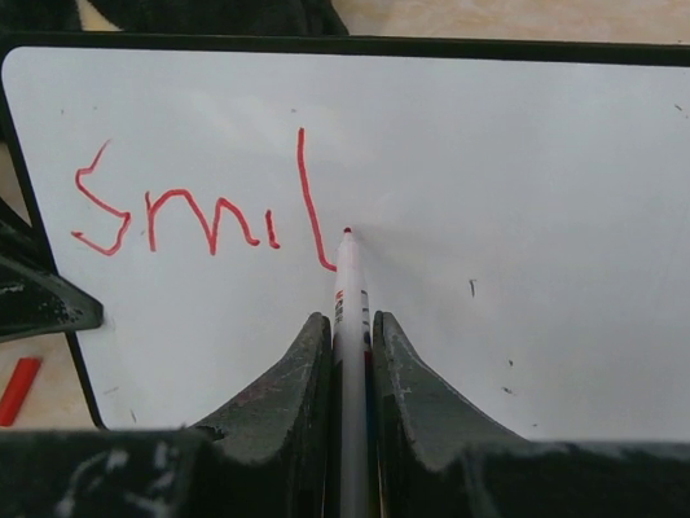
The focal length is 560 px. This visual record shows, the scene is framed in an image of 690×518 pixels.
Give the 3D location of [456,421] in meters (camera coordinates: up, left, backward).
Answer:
(-0.024, -0.016, -0.081)

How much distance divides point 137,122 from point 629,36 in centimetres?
36.2

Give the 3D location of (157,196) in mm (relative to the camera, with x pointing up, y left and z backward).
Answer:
(25, 75, -226)

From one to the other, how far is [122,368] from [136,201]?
0.312 feet

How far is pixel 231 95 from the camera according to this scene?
19.7 cm

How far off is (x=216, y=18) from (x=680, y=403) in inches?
12.67

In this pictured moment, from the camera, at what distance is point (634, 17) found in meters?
0.406

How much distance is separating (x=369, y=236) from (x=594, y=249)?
3.08 inches

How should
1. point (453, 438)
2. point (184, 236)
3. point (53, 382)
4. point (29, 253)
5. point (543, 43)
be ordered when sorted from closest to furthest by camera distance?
point (453, 438)
point (543, 43)
point (184, 236)
point (29, 253)
point (53, 382)

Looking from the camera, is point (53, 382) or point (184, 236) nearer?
point (184, 236)

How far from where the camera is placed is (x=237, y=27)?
0.354 meters

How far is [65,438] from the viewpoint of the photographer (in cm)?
3.5

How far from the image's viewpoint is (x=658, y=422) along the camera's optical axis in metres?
0.206

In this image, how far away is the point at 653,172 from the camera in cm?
16.7

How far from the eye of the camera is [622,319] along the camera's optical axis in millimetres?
191

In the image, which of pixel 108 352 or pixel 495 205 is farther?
pixel 108 352

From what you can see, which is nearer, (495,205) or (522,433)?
(495,205)

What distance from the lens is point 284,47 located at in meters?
0.184

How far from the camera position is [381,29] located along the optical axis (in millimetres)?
444

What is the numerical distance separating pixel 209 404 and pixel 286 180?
0.128 metres

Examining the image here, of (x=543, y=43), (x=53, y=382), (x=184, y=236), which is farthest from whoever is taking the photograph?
(x=53, y=382)

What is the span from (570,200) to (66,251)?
212 millimetres

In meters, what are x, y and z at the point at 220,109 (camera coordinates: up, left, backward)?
(0.053, 0.044, -0.201)
